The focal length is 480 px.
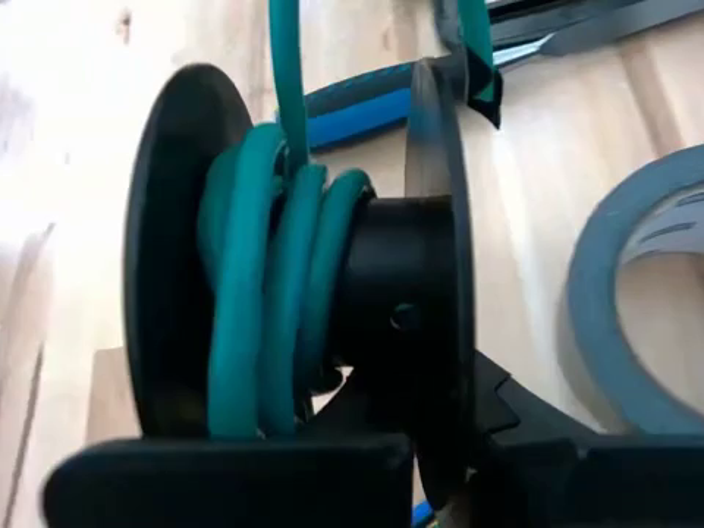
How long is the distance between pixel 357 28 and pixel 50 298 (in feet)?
0.908

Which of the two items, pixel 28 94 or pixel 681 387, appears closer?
pixel 681 387

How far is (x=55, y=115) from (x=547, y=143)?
37.9 cm

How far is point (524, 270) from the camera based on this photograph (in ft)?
0.754

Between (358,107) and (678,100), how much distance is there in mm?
161

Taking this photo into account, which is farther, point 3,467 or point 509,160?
point 3,467

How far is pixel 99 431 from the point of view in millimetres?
281

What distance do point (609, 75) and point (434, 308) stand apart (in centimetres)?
23.4

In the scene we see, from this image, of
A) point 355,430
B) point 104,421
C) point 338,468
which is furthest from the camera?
point 104,421

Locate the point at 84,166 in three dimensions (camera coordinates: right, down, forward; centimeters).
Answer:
(-20.1, -7.3, 35.8)

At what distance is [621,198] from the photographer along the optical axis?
15.5 centimetres

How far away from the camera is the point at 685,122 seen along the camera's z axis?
22.6cm

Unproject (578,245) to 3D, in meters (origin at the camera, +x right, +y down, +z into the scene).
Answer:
(0.075, -0.006, 0.154)

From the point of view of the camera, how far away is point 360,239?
0.083 meters

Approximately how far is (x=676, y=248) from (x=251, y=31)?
30.5 centimetres

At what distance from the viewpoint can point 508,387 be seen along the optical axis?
7.0 cm

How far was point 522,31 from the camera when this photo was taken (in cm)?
25.8

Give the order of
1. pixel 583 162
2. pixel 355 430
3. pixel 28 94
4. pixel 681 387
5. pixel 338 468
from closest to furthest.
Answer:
pixel 338 468
pixel 355 430
pixel 681 387
pixel 583 162
pixel 28 94

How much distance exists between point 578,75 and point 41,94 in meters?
0.417

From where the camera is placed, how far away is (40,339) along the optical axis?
31.8cm

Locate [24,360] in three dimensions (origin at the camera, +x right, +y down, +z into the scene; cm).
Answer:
(-21.8, 6.4, 31.7)

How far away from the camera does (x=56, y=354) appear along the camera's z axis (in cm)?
31.0

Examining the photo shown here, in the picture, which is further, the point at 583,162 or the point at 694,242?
the point at 583,162
